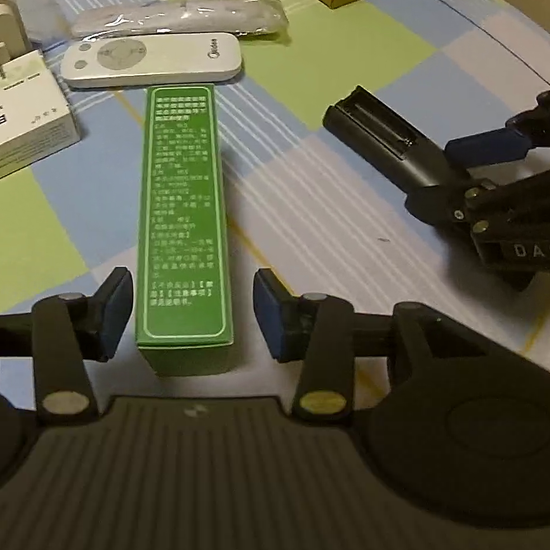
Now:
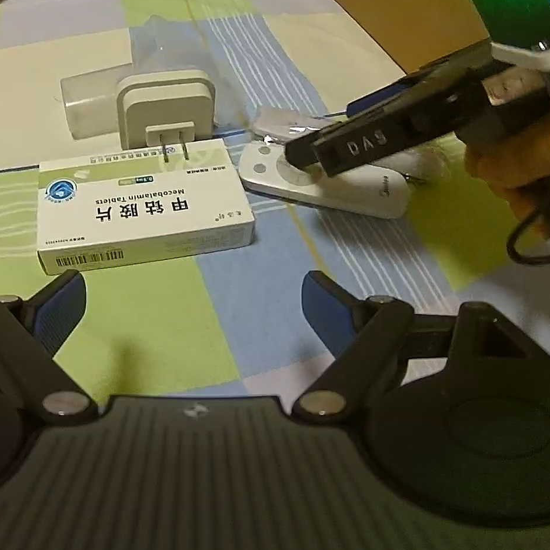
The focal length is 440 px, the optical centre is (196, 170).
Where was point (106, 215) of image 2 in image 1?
out of view
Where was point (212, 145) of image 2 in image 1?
[27, 58]
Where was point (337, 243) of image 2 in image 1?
hidden
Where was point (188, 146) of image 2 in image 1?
[5, 66]
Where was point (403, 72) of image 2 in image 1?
out of view
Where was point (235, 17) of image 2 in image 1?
out of view
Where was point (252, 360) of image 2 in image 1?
[98, 250]
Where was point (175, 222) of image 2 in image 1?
out of view
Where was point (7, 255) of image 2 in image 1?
out of view
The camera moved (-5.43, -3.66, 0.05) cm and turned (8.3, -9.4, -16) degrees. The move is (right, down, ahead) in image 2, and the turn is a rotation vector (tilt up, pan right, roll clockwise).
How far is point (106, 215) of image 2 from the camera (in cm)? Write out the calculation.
In image 1: out of view, so can't triangulate
Depth ≈ 23.4 cm
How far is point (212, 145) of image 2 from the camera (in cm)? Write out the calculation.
In image 1: (27, 58)
Lens distortion: too large to triangulate
Depth ≈ 27.6 cm
